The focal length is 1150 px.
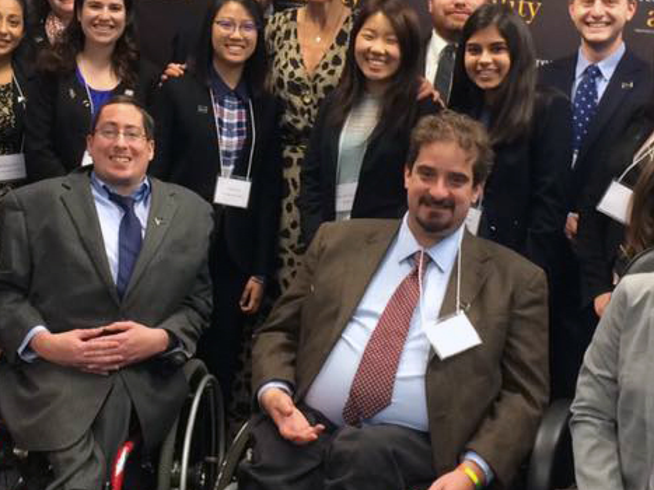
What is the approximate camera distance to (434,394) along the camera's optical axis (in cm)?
258

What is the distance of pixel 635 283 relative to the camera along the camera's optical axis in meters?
2.43

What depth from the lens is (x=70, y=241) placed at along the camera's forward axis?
2.93 m

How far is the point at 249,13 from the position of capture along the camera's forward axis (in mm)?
3586

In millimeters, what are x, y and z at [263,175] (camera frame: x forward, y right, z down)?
(3687, -202, -221)

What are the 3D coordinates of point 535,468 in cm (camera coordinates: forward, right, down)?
(235, 42, 45)

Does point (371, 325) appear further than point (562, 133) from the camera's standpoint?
No

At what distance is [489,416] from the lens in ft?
8.48

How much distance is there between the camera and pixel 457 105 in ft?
11.1

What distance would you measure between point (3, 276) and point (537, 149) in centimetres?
150

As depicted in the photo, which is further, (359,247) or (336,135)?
(336,135)

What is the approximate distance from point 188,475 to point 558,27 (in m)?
2.34

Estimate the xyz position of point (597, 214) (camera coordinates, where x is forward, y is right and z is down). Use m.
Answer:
(3.18, 0.74, -0.08)

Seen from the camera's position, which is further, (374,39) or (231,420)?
(231,420)

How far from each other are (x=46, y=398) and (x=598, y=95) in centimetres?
188

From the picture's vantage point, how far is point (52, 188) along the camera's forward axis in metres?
3.00

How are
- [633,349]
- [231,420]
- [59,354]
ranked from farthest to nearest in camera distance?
[231,420] → [59,354] → [633,349]

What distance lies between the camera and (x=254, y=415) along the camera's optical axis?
273 cm

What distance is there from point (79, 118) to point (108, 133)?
2.22 ft

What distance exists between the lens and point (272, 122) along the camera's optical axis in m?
3.68

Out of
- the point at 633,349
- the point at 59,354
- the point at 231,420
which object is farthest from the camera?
the point at 231,420

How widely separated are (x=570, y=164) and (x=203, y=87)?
1166 millimetres

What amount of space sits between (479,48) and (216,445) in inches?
51.7
